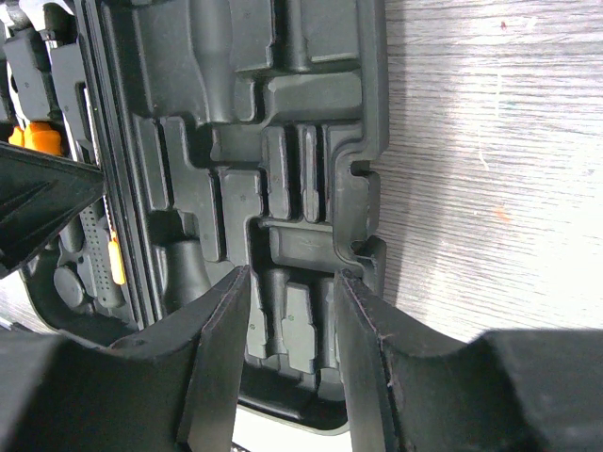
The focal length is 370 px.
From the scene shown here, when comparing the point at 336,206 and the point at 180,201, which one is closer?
the point at 336,206

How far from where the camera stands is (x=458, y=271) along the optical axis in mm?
171

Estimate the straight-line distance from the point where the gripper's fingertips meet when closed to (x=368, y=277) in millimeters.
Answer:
34

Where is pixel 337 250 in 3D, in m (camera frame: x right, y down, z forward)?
(0.018, 0.009, 0.159)

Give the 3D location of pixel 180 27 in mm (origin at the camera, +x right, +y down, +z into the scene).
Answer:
(-58, -102, 185)

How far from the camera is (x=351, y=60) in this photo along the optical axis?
14.3cm

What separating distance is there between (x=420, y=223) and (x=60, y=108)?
0.223 meters

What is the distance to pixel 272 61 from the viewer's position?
15.7cm

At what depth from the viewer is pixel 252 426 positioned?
0.272 meters

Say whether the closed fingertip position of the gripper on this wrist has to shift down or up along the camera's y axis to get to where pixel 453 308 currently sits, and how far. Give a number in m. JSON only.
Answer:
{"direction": "down", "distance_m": 0.020}

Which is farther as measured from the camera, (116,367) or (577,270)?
(577,270)

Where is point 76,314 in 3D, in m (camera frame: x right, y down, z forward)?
(-0.187, 0.072, 0.313)

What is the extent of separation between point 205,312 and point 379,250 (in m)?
0.090

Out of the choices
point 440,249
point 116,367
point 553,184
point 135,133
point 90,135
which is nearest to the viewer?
point 116,367

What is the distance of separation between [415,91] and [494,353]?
0.146 m

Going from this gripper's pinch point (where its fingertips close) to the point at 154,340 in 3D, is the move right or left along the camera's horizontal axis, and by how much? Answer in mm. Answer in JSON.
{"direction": "left", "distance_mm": 26}

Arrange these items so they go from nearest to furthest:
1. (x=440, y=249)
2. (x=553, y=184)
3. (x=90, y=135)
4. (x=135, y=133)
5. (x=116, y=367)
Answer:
(x=116, y=367) < (x=553, y=184) < (x=440, y=249) < (x=135, y=133) < (x=90, y=135)

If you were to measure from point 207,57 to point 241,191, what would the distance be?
2.73 inches

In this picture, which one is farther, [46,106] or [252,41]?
[46,106]

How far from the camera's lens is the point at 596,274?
14.6 cm

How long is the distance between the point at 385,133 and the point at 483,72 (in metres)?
0.045

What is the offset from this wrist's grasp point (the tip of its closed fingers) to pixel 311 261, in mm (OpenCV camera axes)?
(10, -2, 46)

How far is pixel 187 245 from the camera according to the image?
228 mm

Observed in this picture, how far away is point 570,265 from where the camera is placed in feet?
0.489

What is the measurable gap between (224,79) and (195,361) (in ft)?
0.495

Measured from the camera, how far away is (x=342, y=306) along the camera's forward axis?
11.7cm

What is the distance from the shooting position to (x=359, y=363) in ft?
0.283
